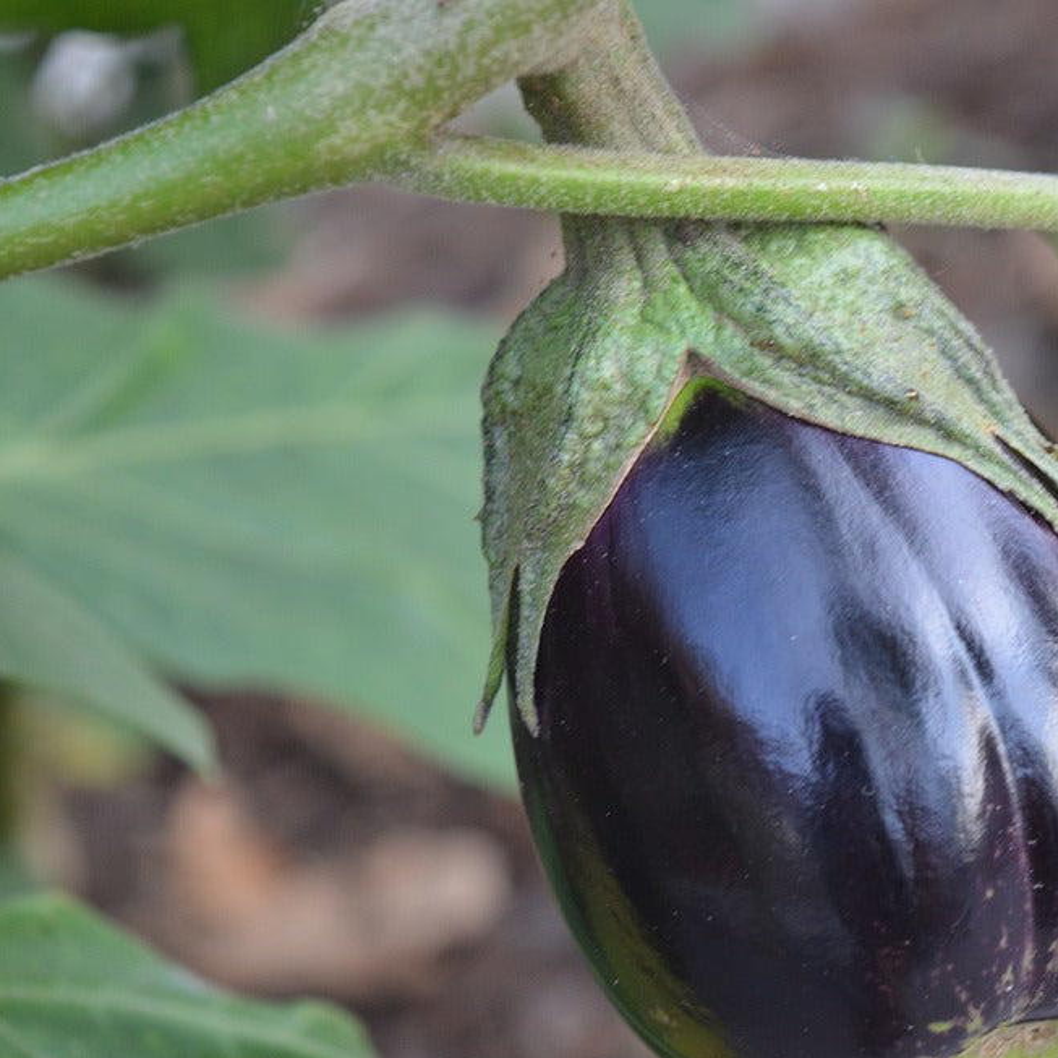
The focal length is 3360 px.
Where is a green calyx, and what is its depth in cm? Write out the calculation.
Location: (738, 339)
Edges: (490, 433), (974, 339)
Size in the image = sqrt((974 - 490)^2 + (433 - 339)^2) = 493 px
True size ≈ 6.5 cm
Depth = focal length * true size / size in the image = 3360 * 6.5 / 493 = 44.3 cm
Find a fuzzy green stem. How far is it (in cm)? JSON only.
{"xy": [827, 193], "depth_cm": 43.4}
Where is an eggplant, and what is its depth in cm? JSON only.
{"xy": [870, 780], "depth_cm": 43.3}
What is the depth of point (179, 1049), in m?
0.587
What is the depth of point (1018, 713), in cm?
43.6
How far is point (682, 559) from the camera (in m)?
0.433
